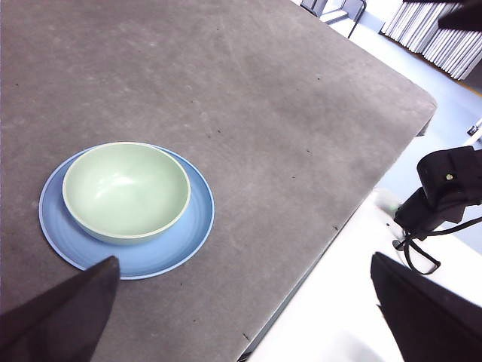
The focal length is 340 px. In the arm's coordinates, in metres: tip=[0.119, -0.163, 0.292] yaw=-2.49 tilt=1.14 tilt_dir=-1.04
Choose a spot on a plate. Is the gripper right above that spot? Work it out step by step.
Plate: at (147, 259)
Where the gripper would land: below the image
Error right in the image ≈ -0.054 m
Error up in the image ≈ 0.149 m
Image right, in the arm's axes = (cos(yaw), sin(yaw)) = (cos(-2.49), sin(-2.49)) = (-0.795, -0.606)
Image up, in the arm's axes = (-sin(yaw), cos(yaw)) = (0.606, -0.795)
Move = error right × image right + error up × image up = -0.054 × (-0.795, -0.606) + 0.149 × (0.606, -0.795) = (0.133, -0.086) m
Goal = tip + move = (0.119, -0.163) + (0.133, -0.086) = (0.252, -0.249) m
Distance to move = √(0.133² + (-0.086)²) = 0.158 m
Lined up (within 0.02 m)? 0.158 ≥ 0.02, so no
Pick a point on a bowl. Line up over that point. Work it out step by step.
Bowl: at (126, 190)
Where the gripper would land: below the image
Error right in the image ≈ -0.099 m
Error up in the image ≈ 0.236 m
Image right, in the arm's axes = (cos(yaw), sin(yaw)) = (cos(-2.49), sin(-2.49)) = (-0.795, -0.606)
Image up, in the arm's axes = (-sin(yaw), cos(yaw)) = (0.606, -0.795)
Move = error right × image right + error up × image up = -0.099 × (-0.795, -0.606) + 0.236 × (0.606, -0.795) = (0.222, -0.128) m
Goal = tip + move = (0.119, -0.163) + (0.222, -0.128) = (0.341, -0.291) m
Distance to move = √(0.222² + (-0.128)²) = 0.256 m
Lined up before the move (within 0.02 m)? 0.256 ≥ 0.02, so no
